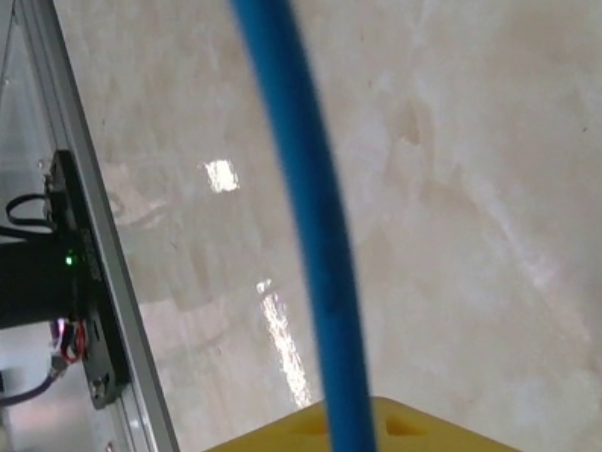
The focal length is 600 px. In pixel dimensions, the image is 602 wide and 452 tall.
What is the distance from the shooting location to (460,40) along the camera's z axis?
6.37 inches

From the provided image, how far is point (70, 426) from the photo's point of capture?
0.568 meters

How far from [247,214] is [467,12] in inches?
5.50

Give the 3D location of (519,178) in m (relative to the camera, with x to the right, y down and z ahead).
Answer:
(0.057, -0.012, 0.151)

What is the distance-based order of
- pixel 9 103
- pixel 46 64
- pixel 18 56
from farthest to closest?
pixel 9 103, pixel 18 56, pixel 46 64

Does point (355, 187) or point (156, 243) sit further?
point (156, 243)

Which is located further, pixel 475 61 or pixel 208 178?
pixel 208 178

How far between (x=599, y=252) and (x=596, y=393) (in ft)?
0.113

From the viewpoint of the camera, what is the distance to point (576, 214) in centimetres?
13.8

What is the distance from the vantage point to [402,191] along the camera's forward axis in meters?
0.187

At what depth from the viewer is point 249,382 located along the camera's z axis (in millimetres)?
283

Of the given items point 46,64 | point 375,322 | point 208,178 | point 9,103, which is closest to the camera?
point 375,322

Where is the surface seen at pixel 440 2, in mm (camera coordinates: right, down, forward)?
(40, -65, 167)

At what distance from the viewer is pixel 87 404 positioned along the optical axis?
0.517 meters

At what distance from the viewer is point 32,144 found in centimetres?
59.2

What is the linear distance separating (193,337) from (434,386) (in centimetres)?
17.6

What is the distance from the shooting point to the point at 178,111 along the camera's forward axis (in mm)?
320

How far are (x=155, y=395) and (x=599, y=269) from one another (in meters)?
0.329

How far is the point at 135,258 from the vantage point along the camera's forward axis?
390 mm

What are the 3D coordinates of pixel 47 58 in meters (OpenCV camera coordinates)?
(-0.220, -0.147, 0.535)

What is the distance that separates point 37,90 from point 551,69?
1.742 feet

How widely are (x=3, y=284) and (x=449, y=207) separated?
357 mm

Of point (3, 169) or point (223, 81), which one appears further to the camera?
point (3, 169)
